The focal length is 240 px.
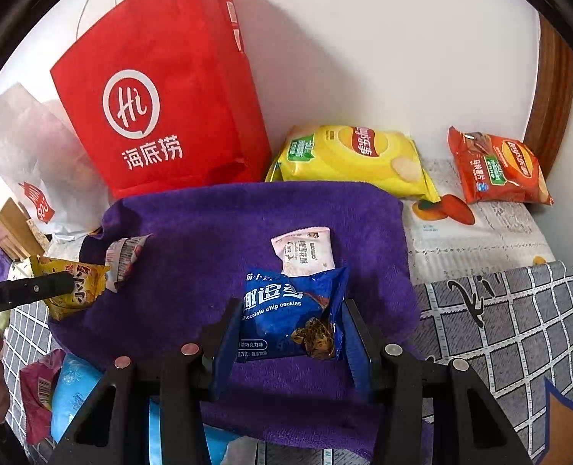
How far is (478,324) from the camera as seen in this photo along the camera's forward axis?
0.126 m

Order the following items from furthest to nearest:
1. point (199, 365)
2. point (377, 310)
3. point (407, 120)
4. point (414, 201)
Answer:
point (407, 120) > point (414, 201) > point (377, 310) > point (199, 365)

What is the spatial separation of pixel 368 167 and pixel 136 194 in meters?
0.291

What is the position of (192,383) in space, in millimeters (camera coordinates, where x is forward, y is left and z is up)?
(61, 31, -49)

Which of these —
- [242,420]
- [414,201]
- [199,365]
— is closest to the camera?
[199,365]

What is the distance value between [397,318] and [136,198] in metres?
0.317

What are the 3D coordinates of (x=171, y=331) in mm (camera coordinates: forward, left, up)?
(165, 96, -81)

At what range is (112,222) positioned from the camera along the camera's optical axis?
244 millimetres

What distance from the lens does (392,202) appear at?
19.7cm

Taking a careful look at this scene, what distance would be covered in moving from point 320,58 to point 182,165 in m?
0.208

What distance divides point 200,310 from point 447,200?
288 millimetres

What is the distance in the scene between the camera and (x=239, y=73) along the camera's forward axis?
20.1 cm

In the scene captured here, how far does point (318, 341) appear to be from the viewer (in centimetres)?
10.2

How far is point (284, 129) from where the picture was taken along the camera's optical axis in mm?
308

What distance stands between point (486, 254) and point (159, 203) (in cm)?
37.2

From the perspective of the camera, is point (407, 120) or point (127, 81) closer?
point (127, 81)

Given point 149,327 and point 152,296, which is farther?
point 152,296

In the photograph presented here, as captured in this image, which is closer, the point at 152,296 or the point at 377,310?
the point at 377,310

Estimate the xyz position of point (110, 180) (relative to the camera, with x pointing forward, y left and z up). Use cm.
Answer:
(26.0, 24.9, 7.7)

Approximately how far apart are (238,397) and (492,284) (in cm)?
22.0

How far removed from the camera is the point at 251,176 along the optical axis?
24.6 centimetres

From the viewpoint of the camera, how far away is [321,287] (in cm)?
11.5

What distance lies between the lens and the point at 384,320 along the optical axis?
11.8cm
